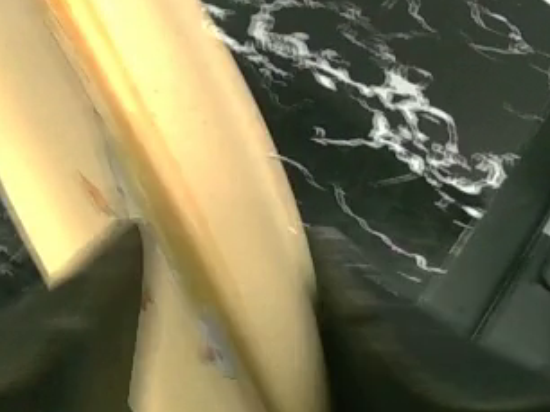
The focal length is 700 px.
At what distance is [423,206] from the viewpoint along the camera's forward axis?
0.481 meters

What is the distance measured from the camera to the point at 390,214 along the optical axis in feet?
1.576

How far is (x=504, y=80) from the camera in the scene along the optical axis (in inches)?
19.86

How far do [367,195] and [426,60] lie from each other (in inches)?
4.46

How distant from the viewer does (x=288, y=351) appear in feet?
0.311

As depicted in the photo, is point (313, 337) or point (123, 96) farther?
point (313, 337)

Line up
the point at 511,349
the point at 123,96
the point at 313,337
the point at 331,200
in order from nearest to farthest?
the point at 123,96 < the point at 313,337 < the point at 511,349 < the point at 331,200

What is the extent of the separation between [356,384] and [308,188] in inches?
15.78

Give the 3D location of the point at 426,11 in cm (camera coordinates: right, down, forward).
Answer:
(11.4, -14.7, 52.4)

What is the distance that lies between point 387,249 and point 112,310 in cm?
38.8

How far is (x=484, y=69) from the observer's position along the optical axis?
50.8 centimetres

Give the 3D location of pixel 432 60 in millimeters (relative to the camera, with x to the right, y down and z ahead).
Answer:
(115, -107, 512)

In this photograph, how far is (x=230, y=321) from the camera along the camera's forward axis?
8.8 cm

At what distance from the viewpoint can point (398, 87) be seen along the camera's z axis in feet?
1.664

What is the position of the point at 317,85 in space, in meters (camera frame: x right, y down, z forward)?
(0.031, -0.089, 0.511)

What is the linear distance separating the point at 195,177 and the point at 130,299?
1.37 inches

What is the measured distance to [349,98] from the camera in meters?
0.507

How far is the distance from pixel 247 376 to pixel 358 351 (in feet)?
0.047

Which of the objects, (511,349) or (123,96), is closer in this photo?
(123,96)

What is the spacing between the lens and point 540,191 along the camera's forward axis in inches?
18.96

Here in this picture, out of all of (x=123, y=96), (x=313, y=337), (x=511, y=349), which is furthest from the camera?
(x=511, y=349)

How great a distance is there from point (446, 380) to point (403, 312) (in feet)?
0.091

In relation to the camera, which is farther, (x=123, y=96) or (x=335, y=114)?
(x=335, y=114)
